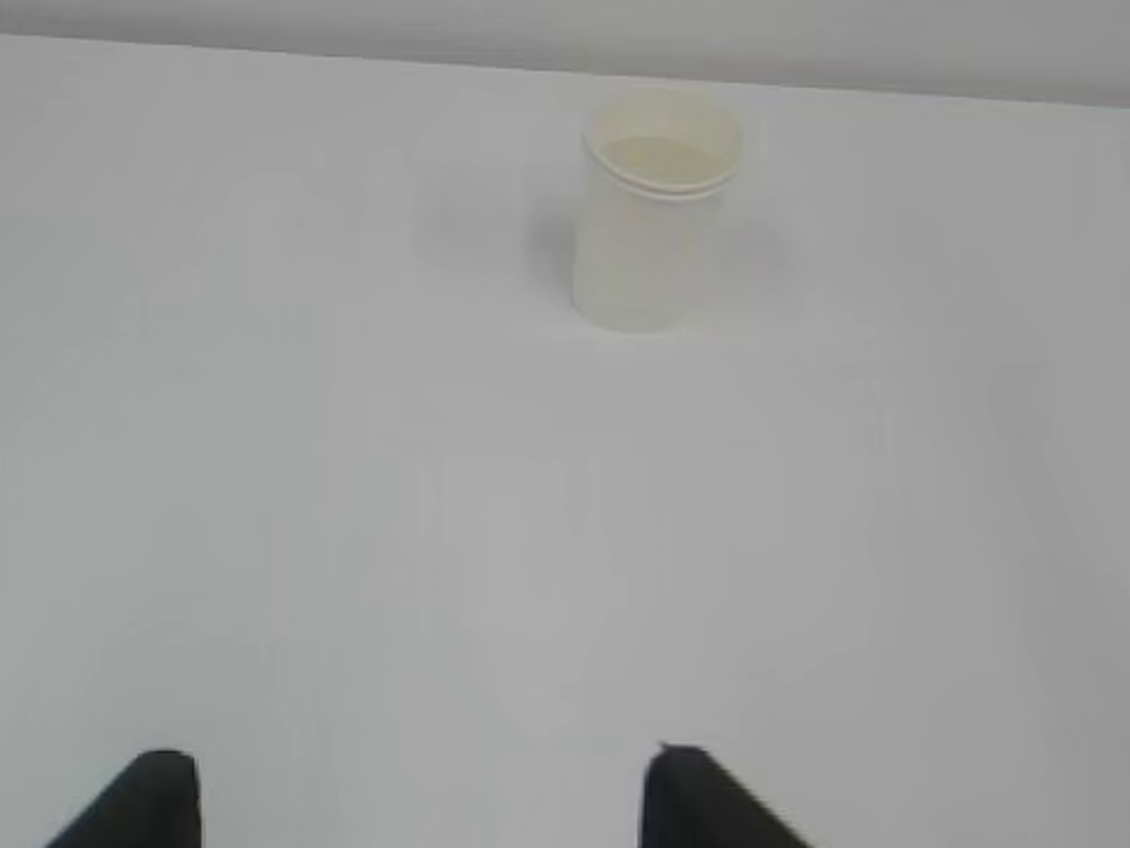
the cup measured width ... 57 mm
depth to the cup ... 516 mm
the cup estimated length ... 103 mm
